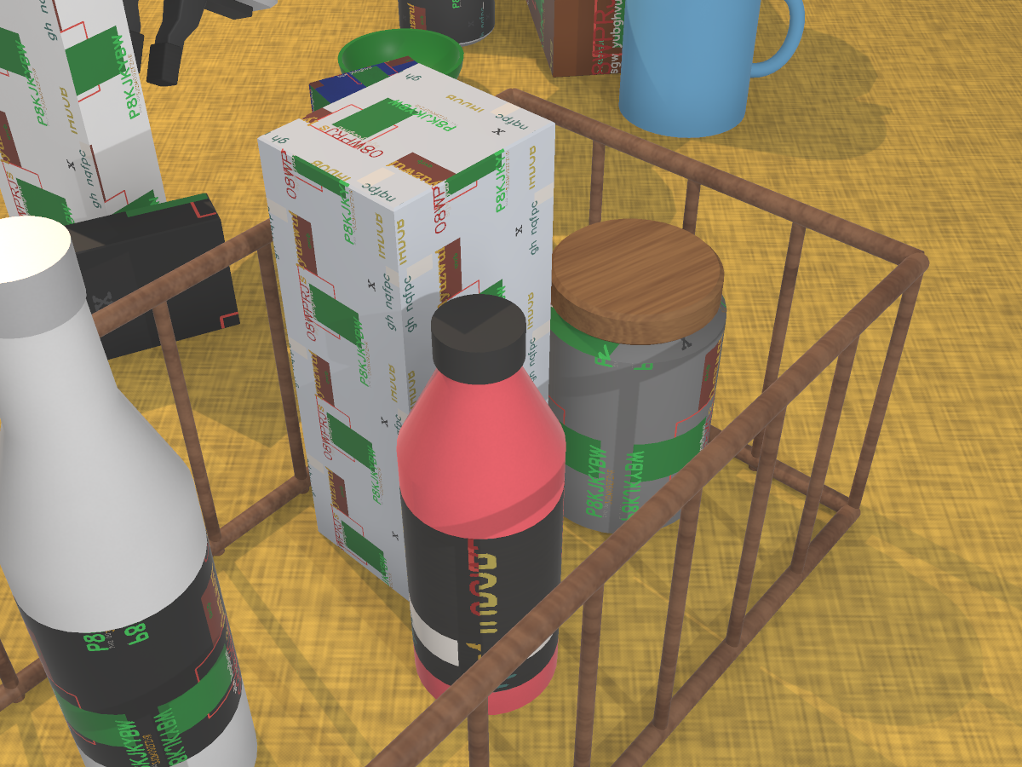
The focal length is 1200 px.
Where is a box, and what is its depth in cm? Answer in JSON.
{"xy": [147, 256], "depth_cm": 60.3}
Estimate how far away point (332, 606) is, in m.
0.507
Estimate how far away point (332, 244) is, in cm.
40.9
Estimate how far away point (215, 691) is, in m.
0.402
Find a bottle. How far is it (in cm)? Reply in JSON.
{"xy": [480, 499], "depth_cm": 38.8}
